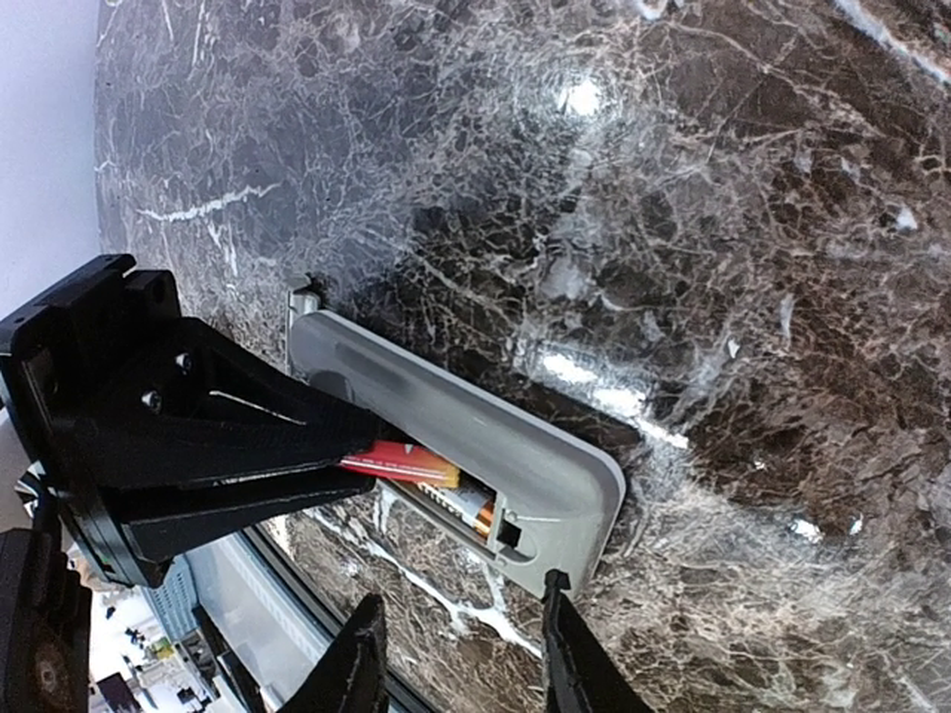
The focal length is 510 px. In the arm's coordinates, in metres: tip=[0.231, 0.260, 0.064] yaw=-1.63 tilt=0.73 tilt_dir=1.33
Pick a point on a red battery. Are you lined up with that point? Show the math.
Red battery: pixel (398, 462)
Going straight down, the gripper lands at: (556, 536)
Gap right in the picture ≈ -0.046 m
Gap up in the picture ≈ 0.007 m
Picture right, in the arm's axes = (cos(yaw), sin(yaw)) = (cos(-1.63), sin(-1.63)) = (-0.059, -0.998)
Picture up, in the arm's axes = (-sin(yaw), cos(yaw)) = (0.998, -0.059)
Move = gap right * picture right + gap up * picture up = -0.046 * (-0.059, -0.998) + 0.007 * (0.998, -0.059) = (0.010, 0.045) m
New position = tip + move = (0.231, 0.260) + (0.010, 0.045) = (0.241, 0.305) m
Length of the move = sqrt(0.010^2 + 0.045^2) = 0.046 m
Lined up (within 0.02 m)? 0.046 >= 0.02, so no
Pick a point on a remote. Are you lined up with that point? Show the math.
Remote: pixel (448, 409)
Going straight down, the gripper lands at: (556, 536)
Gap right in the picture ≈ -0.038 m
Gap up in the picture ≈ 0.022 m
Picture right, in the arm's axes = (cos(yaw), sin(yaw)) = (cos(-1.63), sin(-1.63)) = (-0.059, -0.998)
Picture up, in the arm's axes = (-sin(yaw), cos(yaw)) = (0.998, -0.059)
Move = gap right * picture right + gap up * picture up = -0.038 * (-0.059, -0.998) + 0.022 * (0.998, -0.059) = (0.024, 0.037) m
New position = tip + move = (0.231, 0.260) + (0.024, 0.037) = (0.255, 0.297) m
Length of the move = sqrt(0.024^2 + 0.037^2) = 0.044 m
Lined up (within 0.02 m)? 0.044 >= 0.02, so no
